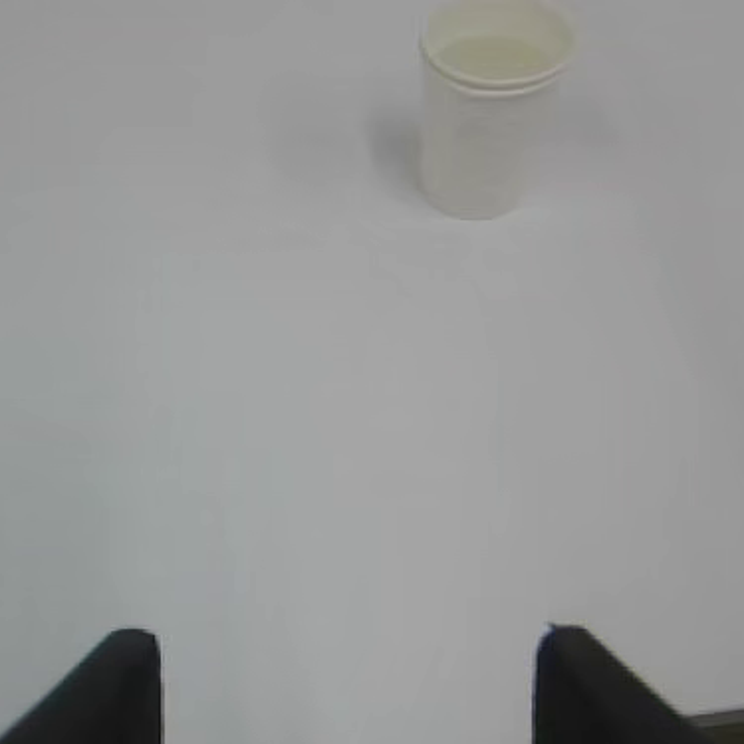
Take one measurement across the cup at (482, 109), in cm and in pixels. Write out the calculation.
Real size ≈ 5.7 cm
Opposite edges: (422, 108), (546, 111)
Size in the image = sqrt((546 - 422)^2 + (111 - 108)^2) = 124 px
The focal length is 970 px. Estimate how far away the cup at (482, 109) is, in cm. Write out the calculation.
Distance from the camera = focal length * real size / size in the image = 970 * 5.7 / 124 = 44.6 cm
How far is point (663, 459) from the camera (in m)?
0.423
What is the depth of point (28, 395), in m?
0.433
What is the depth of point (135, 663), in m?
0.108
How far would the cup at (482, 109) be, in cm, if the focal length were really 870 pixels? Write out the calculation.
Distance from the camera = focal length * real size / size in the image = 870 * 5.7 / 124 = 40.0 cm
